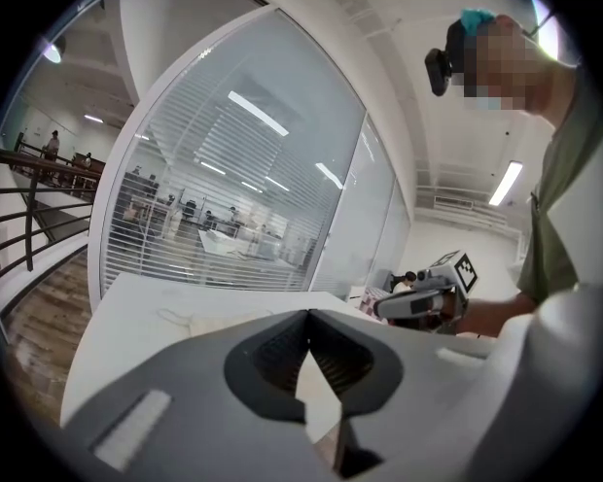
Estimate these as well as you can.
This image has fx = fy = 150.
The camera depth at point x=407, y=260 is 294.0 cm.
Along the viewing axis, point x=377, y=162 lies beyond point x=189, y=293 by 84.1 cm.
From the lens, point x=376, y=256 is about 170.8 cm away.
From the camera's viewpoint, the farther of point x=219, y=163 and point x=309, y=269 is point x=309, y=269.
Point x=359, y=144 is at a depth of 98.5 cm.
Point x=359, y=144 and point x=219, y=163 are 102.9 cm apart.
